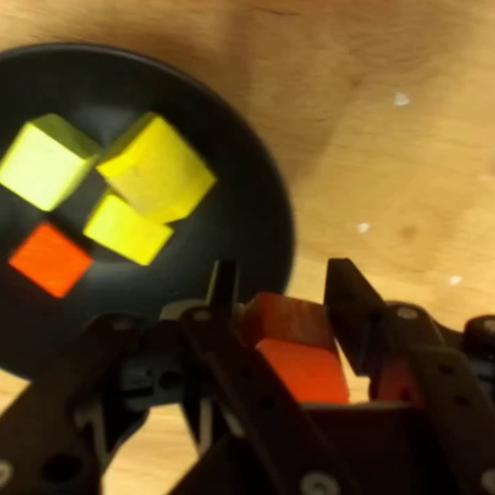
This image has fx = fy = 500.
If this photo is mirrored horizontally, which side of the red block located at (306,372) will the red-orange block located at (51,260) be on, right or left?
right
Switching this landscape shot to portrait by rotating it 90 degrees to the left, is the red block located at (306,372) above or below the red-orange block located at (51,260)?
above
